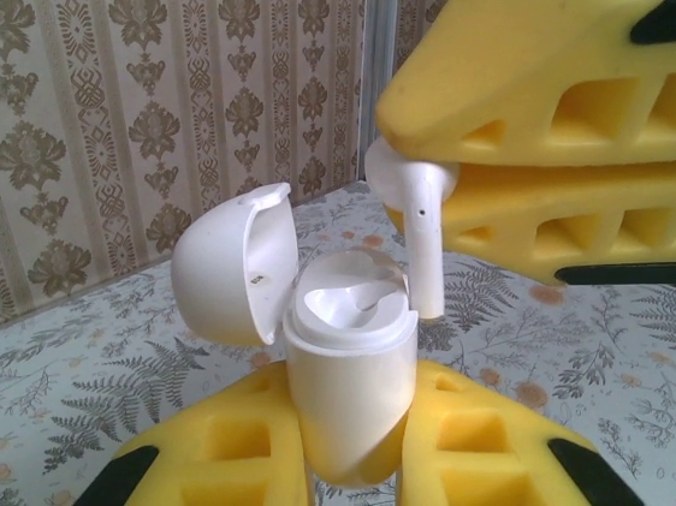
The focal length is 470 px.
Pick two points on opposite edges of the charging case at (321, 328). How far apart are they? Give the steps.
True size: about 4.2 cm
Edges: (217, 207), (402, 422)
Size in the image = sqrt((402 - 217)^2 + (422 - 207)^2) = 284 px
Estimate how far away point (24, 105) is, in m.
0.470
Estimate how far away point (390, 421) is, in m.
0.067
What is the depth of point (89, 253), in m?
0.567
